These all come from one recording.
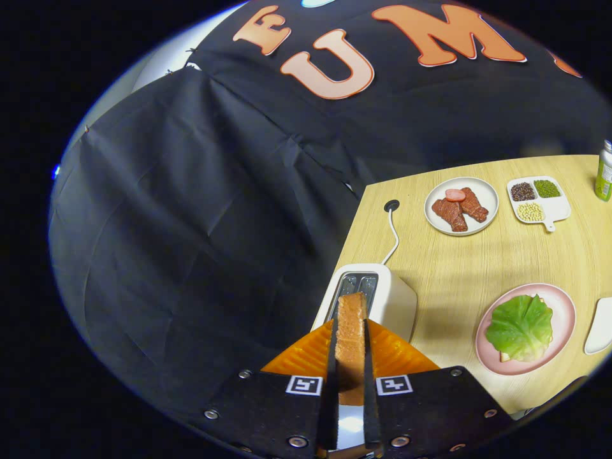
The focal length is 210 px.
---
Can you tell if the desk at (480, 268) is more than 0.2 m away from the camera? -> yes
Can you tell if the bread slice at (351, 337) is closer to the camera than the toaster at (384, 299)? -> yes
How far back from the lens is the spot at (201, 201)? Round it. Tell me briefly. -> Close to 0.78 m.
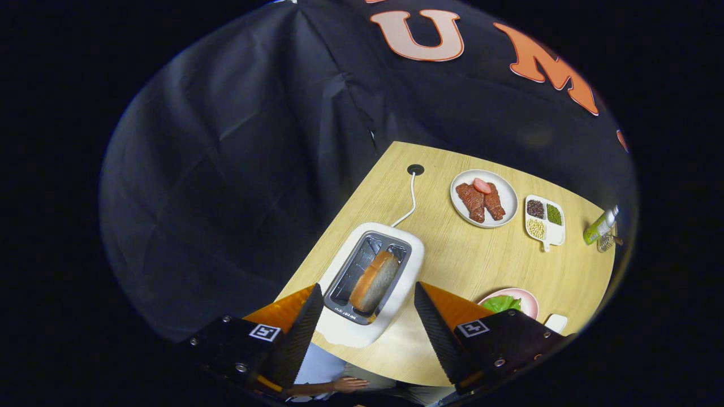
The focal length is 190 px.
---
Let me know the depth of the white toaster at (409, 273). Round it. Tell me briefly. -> 0.23 m or so.
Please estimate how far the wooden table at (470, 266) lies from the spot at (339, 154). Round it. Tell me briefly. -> ~0.79 m
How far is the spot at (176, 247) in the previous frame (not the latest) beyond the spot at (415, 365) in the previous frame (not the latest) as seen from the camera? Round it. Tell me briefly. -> Close to 0.62 m.
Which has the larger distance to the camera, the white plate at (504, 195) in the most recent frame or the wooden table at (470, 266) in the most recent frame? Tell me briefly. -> The farther one is the white plate.
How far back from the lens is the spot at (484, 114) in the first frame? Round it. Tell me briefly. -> Its depth is about 0.34 m.
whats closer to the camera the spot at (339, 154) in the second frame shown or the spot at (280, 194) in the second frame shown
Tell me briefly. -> The spot at (280, 194) in the second frame shown is the nearer one.
